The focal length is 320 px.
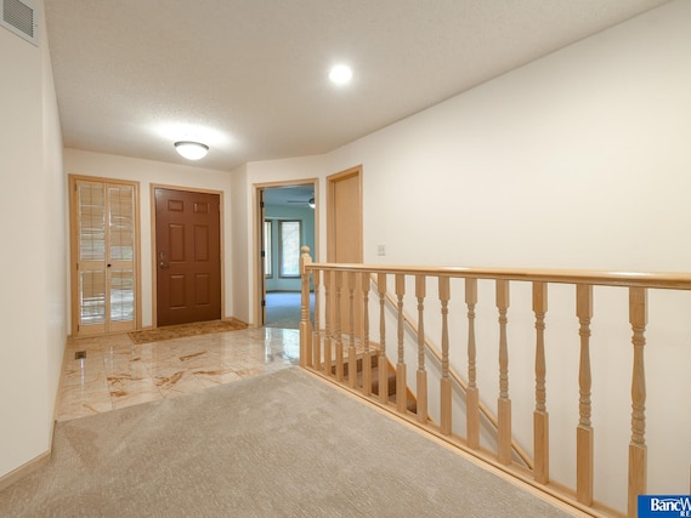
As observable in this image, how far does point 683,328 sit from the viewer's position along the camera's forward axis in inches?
69.5

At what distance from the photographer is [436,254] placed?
3.01m

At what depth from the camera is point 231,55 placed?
2.16 metres

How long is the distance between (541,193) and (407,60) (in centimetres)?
132

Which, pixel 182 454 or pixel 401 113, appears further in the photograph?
pixel 401 113

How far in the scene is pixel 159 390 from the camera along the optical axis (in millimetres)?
2384

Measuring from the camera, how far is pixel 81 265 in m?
3.92

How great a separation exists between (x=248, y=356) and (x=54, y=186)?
2.12 metres

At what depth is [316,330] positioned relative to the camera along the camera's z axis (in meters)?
2.49

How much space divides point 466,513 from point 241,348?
2.89 m

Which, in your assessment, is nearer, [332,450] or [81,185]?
[332,450]

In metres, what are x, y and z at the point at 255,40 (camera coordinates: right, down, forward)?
(-0.57, -1.38, 2.02)

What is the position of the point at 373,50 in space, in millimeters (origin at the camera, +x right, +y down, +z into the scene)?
(181, -1384, 2150)

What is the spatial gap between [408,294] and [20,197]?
115 inches

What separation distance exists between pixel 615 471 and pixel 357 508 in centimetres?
189

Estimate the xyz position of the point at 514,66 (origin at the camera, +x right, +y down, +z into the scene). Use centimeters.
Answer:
(123, -141, 240)

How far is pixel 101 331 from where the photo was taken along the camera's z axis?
13.4ft

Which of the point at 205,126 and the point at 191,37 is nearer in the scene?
the point at 191,37

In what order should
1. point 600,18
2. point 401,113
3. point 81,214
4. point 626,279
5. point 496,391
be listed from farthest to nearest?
point 81,214 > point 401,113 > point 496,391 > point 600,18 > point 626,279

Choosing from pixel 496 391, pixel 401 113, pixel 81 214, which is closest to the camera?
pixel 496 391

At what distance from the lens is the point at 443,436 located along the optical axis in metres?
1.55

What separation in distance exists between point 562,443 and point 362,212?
270cm

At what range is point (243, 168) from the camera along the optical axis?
4725mm
